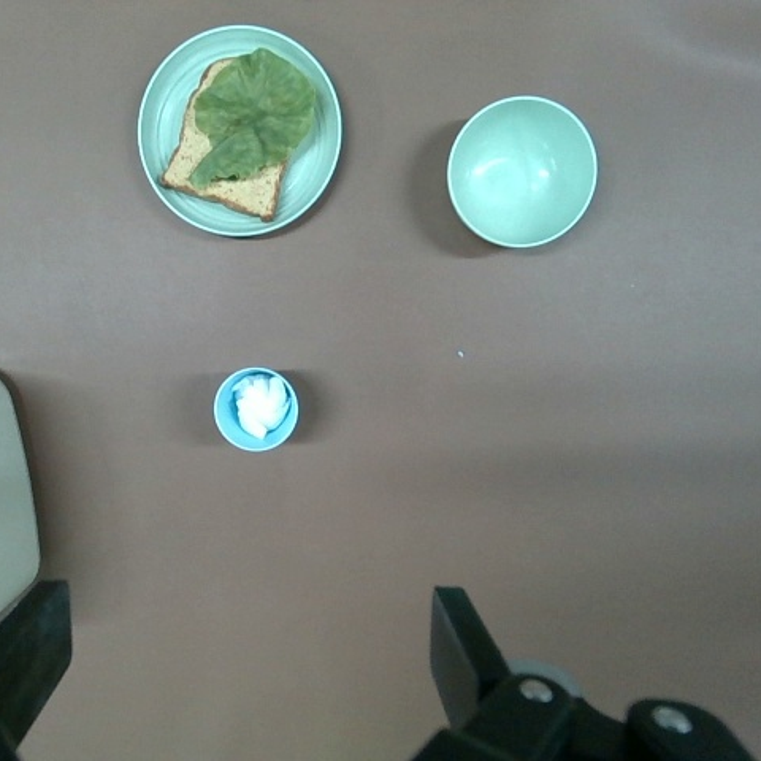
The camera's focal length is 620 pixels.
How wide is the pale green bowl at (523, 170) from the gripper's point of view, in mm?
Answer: 136
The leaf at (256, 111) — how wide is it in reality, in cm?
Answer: 10.1
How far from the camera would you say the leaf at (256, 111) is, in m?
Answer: 0.588
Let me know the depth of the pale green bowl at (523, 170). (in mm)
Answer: 597
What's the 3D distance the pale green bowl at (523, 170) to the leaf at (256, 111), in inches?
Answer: 10.5
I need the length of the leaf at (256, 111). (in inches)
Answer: 5.9
